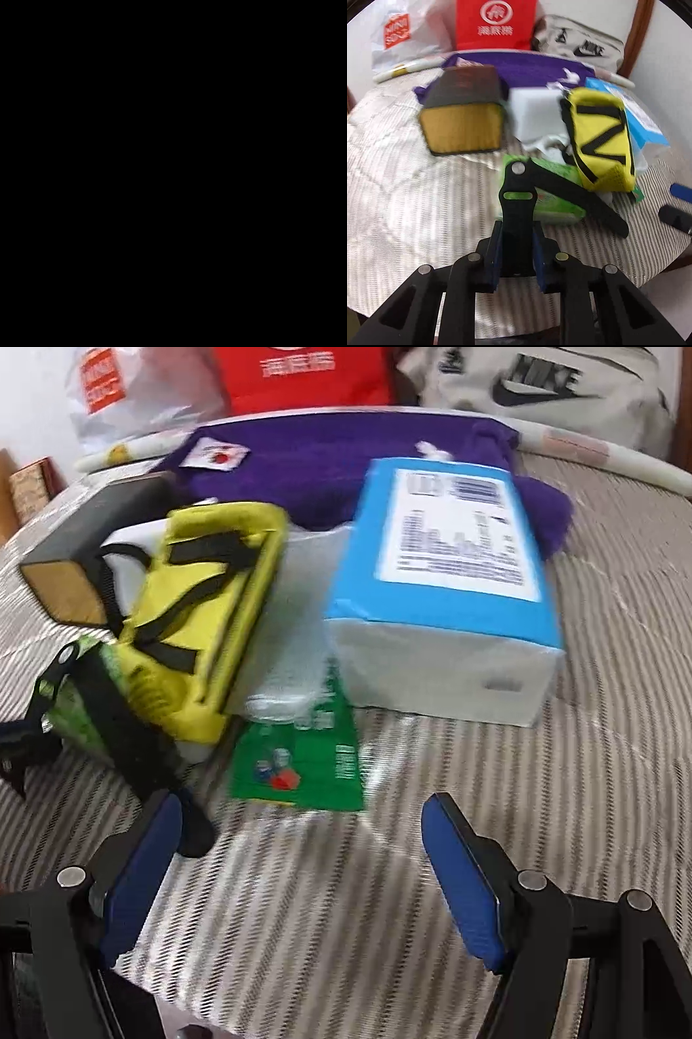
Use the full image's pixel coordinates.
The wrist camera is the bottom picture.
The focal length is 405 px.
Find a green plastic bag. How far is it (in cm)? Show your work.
Location: (301, 764)
Endpoints: (236, 737), (356, 737)
Apparent size = 356 - 236 = 120 px
Actual size ~ 5.3 cm
Distance = focal length * actual size / apparent size = 405 * 5.3 / 120 = 17.9 cm
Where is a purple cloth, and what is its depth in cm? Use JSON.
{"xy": [327, 463], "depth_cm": 35.3}
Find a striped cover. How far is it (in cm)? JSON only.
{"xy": [622, 705], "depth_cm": 16.0}
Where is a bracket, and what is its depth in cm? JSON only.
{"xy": [206, 606], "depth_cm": 15.9}
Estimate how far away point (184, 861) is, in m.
0.156
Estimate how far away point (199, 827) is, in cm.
16.1
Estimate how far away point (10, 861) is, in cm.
16.2
